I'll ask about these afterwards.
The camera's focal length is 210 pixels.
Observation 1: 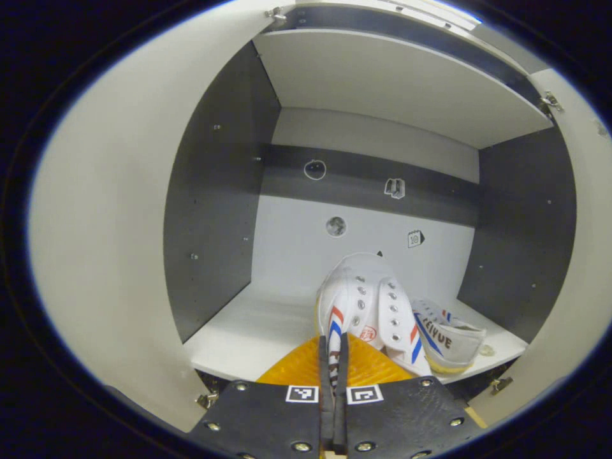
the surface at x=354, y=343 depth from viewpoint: 9.9 centimetres
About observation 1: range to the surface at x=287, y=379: 7.0 centimetres
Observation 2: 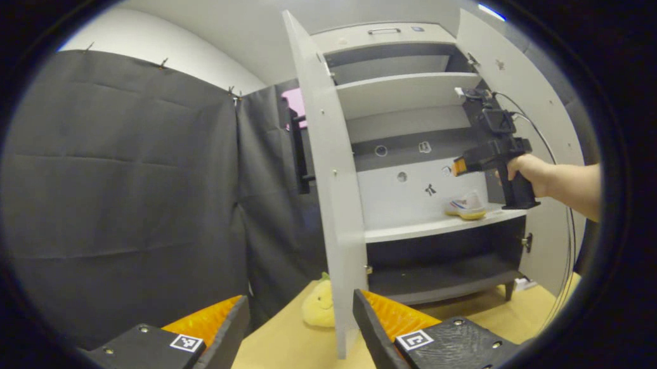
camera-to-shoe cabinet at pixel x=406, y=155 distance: 75.4 centimetres
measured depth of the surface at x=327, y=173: 26.1 centimetres
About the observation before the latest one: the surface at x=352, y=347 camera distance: 9.5 centimetres
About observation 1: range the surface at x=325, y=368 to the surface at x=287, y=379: 2.2 centimetres
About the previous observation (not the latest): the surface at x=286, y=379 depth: 7.0 centimetres
